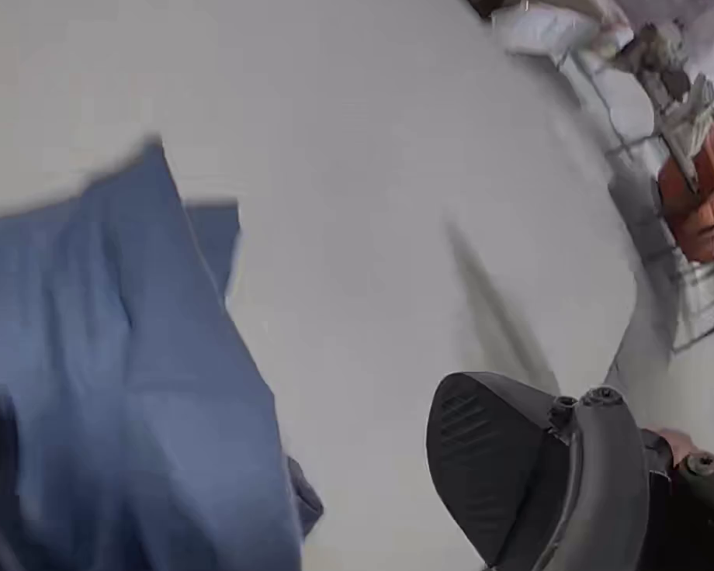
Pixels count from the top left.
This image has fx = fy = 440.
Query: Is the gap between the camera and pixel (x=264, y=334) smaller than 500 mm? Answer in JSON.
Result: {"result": true}
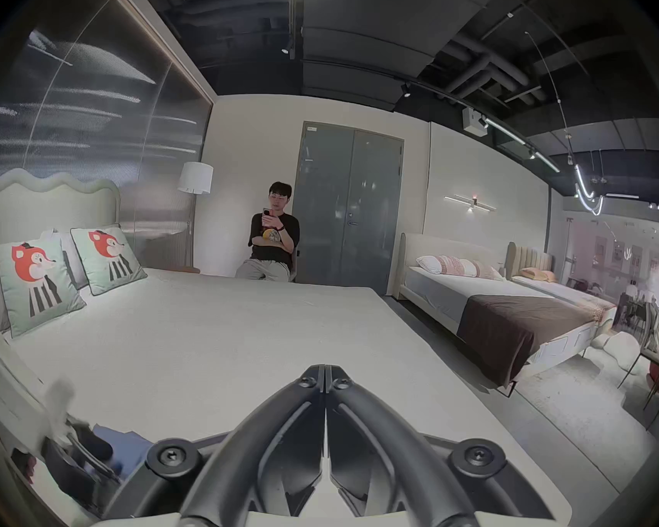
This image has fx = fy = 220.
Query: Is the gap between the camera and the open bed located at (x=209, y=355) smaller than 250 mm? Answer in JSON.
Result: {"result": false}
